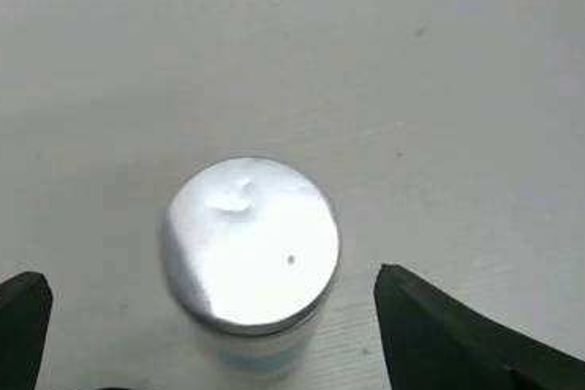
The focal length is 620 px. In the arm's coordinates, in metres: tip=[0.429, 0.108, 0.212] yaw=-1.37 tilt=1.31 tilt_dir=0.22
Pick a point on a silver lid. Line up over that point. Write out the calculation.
Silver lid: pixel (249, 237)
Going straight down, the gripper lands at: (227, 326)
Gap right in the picture: about 0.007 m
Gap up in the picture: about 0.026 m
Picture right, in the arm's axes = (cos(yaw), sin(yaw)) = (cos(-1.37), sin(-1.37)) = (0.199, -0.980)
Picture up, in the arm's axes = (-sin(yaw), cos(yaw)) = (0.980, 0.199)
Move = gap right * picture right + gap up * picture up = 0.007 * (0.199, -0.980) + 0.026 * (0.980, 0.199) = (0.027, -0.002) m
New position = tip + move = (0.429, 0.108) + (0.027, -0.002) = (0.456, 0.106) m
Length of the move = sqrt(0.027^2 + (-0.002)^2) = 0.027 m
Lined up to begin with (within 0.02 m)? 0.027 >= 0.02, so no
